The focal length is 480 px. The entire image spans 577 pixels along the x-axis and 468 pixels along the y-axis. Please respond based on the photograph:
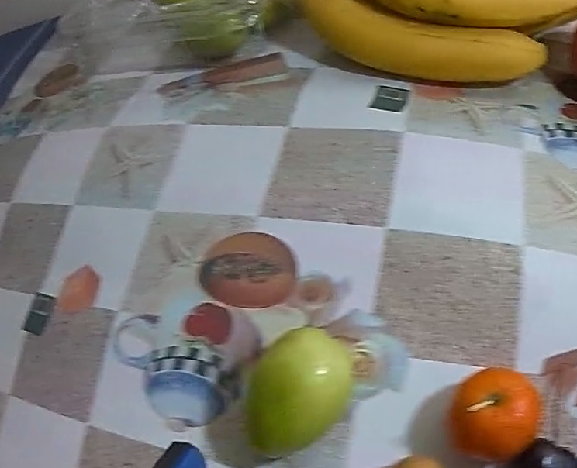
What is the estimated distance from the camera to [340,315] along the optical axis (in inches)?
8.49

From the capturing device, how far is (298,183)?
25.7 cm

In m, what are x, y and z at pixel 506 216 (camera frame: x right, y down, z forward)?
(0.107, -0.011, 0.219)

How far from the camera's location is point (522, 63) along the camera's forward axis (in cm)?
24.9

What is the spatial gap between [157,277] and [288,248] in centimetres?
7.4

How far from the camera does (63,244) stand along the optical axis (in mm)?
280

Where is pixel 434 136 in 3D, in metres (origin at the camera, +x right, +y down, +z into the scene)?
(0.079, -0.056, 0.253)

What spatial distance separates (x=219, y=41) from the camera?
315 millimetres

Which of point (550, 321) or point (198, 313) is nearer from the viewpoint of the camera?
point (550, 321)

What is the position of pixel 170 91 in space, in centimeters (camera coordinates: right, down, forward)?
(-8.8, -10.4, 32.9)

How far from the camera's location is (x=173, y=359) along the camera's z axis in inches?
8.85

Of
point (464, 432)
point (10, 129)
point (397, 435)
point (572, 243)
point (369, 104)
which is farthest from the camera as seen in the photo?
point (10, 129)

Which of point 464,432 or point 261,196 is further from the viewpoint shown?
point 261,196

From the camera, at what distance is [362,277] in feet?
0.73

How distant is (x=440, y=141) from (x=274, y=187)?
0.09 m

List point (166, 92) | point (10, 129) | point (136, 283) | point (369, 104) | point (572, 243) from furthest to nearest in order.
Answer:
1. point (10, 129)
2. point (166, 92)
3. point (369, 104)
4. point (136, 283)
5. point (572, 243)

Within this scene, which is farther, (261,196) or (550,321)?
(261,196)

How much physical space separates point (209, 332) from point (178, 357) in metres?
0.02

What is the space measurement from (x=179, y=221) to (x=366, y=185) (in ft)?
0.34

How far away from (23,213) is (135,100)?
0.370ft

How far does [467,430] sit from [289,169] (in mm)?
166

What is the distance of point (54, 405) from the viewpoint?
22.8 centimetres

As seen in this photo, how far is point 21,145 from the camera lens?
1.129 ft
